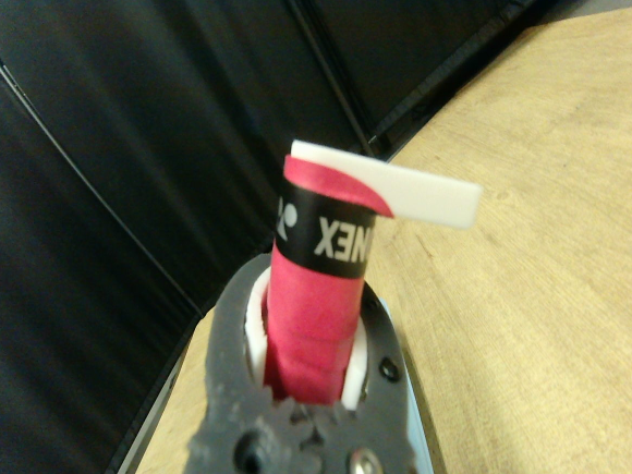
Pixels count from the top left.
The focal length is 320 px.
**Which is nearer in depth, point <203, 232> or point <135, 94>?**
Point <135, 94>

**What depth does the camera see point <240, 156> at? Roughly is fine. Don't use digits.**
Five hundred forty-seven millimetres

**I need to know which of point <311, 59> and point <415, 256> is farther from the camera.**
Point <311, 59>

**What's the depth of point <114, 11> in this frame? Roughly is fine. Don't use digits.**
Four hundred twenty-eight millimetres

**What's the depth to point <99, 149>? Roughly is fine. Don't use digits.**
Five hundred two millimetres

